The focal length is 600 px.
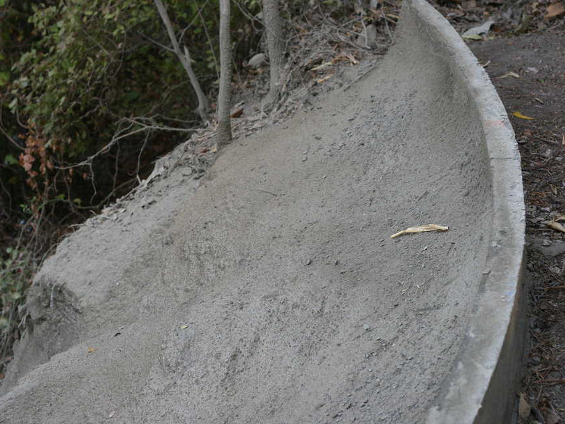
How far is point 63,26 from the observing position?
4995 millimetres

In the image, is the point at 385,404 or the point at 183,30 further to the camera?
the point at 183,30

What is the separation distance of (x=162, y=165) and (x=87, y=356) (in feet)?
5.96

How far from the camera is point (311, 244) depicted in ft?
8.80

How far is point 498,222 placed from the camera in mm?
1965

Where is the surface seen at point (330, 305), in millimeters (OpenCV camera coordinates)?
(188, 362, 2323)

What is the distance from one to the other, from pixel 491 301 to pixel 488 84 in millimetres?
1275

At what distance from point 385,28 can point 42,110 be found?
307cm

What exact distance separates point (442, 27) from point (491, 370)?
7.28 feet

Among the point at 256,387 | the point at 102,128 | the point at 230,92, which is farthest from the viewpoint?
the point at 102,128

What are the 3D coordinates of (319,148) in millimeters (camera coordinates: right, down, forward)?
(209, -357, 3376)

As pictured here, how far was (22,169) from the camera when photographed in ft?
22.3

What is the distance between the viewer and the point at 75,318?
3.66 m

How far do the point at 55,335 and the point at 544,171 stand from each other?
3.07 metres

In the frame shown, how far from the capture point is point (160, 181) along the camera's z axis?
426 centimetres

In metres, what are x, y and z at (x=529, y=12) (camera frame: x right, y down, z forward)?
(1.89, -1.52, 4.57)

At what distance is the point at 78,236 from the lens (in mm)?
4215

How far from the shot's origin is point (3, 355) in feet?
17.7

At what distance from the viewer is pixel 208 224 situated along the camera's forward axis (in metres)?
3.32

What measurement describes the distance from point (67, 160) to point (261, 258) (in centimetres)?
442

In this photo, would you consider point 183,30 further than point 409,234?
Yes

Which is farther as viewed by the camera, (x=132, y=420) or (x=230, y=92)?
(x=230, y=92)

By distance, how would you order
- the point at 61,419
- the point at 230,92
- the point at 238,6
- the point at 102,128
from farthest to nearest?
the point at 102,128, the point at 238,6, the point at 230,92, the point at 61,419
